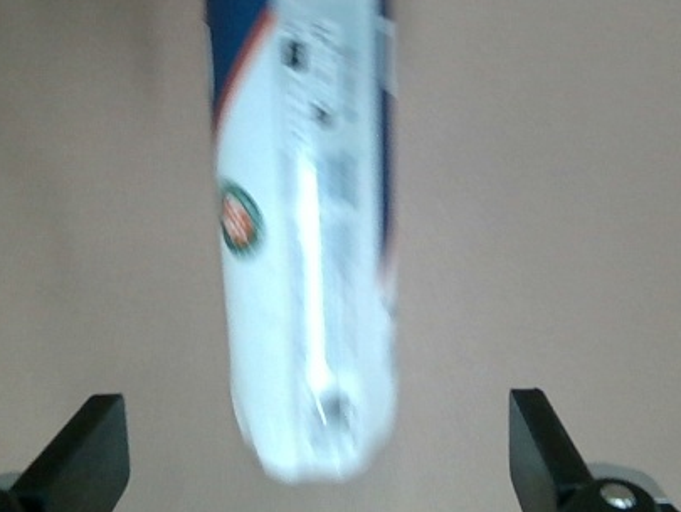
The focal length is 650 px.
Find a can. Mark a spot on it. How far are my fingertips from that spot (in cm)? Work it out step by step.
Where the fingertips would meet: at (319, 401), depth ≈ 16.4 cm
Can: at (305, 211), depth ≈ 23.5 cm
Ahead = object depth − fingertip depth = 23.5 − 16.4 = 7.1 cm
Right of the fingertips ≈ -1.0 cm
Down from the fingertips ≈ -4.3 cm
Straight-line distance = √(ahead² + right² + down²) = √(7.1² + (-1.0)² + (-4.3)²) = 8.4 cm
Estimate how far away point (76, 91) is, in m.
0.296
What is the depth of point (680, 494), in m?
0.370
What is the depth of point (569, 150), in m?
0.319
